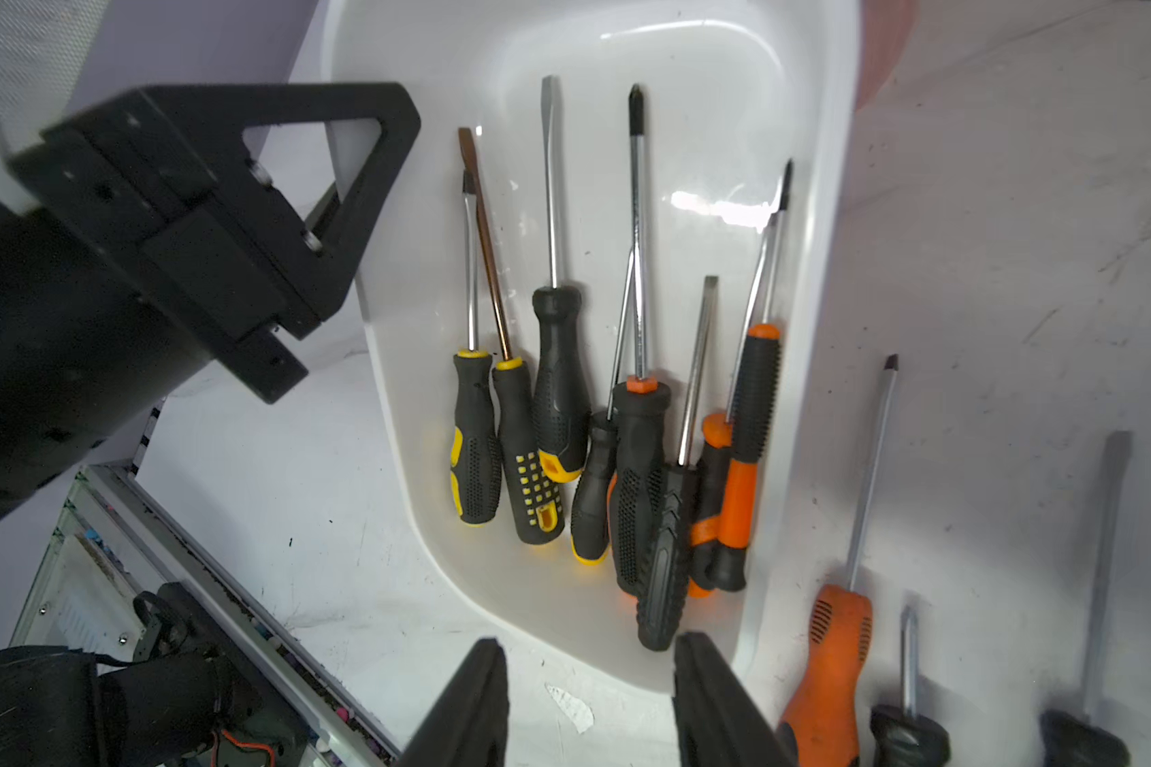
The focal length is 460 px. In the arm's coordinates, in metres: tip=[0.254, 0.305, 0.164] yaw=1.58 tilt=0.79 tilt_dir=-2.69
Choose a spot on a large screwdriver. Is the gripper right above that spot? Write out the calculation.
Large screwdriver: at (1086, 755)
Going straight down, the gripper lands at: (690, 592)
Error right in the picture ≈ 0.126 m
Error up in the picture ≈ -0.044 m
Picture right, in the arm's axes = (cos(yaw), sin(yaw)) = (cos(1.58), sin(1.58)) = (-0.009, 1.000)
Picture up, in the arm's axes = (-sin(yaw), cos(yaw)) = (-1.000, -0.009)
Move = error right × picture right + error up × picture up = 0.126 × (-0.009, 1.000) + (-0.044) × (-1.000, -0.009) = (0.043, 0.126) m
Target = tip + move = (0.254, 0.305) + (0.043, 0.126) = (0.297, 0.431) m
Length of the move = √(0.043² + 0.126²) = 0.133 m
Lined up (within 0.02 m)? 0.133 ≥ 0.02, so no
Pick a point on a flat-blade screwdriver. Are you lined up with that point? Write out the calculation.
Flat-blade screwdriver: at (664, 563)
Going straight down, the gripper lands at: (690, 592)
Error right in the picture ≈ -0.008 m
Error up in the picture ≈ 0.011 m
Picture right, in the arm's axes = (cos(yaw), sin(yaw)) = (cos(1.58), sin(1.58)) = (-0.009, 1.000)
Picture up, in the arm's axes = (-sin(yaw), cos(yaw)) = (-1.000, -0.009)
Move = error right × picture right + error up × picture up = -0.008 × (-0.009, 1.000) + 0.011 × (-1.000, -0.009) = (-0.011, -0.008) m
Target = tip + move = (0.254, 0.305) + (-0.011, -0.008) = (0.243, 0.297) m
Length of the move = √((-0.011)² + (-0.008)²) = 0.014 m
Lined up (within 0.02 m)? 0.014 < 0.02, so yes
